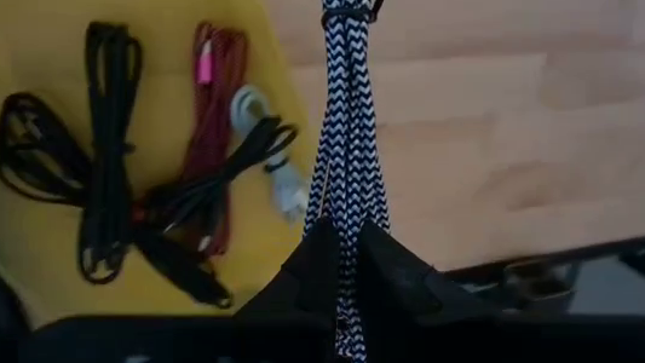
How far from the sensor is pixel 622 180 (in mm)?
388

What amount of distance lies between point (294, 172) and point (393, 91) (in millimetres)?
96

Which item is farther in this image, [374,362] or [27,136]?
[27,136]

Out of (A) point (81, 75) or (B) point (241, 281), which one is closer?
(A) point (81, 75)

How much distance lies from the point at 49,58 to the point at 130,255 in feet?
0.491

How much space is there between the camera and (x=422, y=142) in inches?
12.48

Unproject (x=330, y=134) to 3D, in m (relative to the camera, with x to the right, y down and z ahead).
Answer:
(0.002, -0.012, 0.102)

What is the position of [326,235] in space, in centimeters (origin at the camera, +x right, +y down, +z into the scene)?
(0.1, 1.3, 9.2)

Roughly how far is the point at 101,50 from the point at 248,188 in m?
0.133

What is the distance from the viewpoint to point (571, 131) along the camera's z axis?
1.139 feet

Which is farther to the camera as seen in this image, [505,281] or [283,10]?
[505,281]

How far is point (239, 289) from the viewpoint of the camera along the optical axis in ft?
1.074

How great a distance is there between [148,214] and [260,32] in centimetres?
14.4

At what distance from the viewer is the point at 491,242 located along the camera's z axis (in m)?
0.382

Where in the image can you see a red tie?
(140, 213)

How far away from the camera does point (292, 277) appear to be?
0.071 m

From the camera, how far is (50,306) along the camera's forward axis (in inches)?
11.49

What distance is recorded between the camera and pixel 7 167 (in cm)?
23.9
